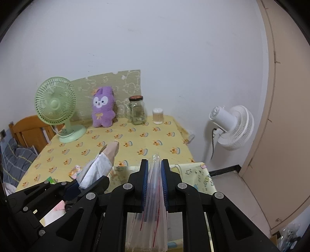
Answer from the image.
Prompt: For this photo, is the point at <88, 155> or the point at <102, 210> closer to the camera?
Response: The point at <102, 210> is nearer the lens.

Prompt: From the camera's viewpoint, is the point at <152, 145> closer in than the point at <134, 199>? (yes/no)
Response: no

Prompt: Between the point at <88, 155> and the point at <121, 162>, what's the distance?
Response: Around 14.9 cm.

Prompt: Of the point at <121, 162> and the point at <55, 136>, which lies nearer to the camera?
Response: Pretty sure it's the point at <121, 162>.

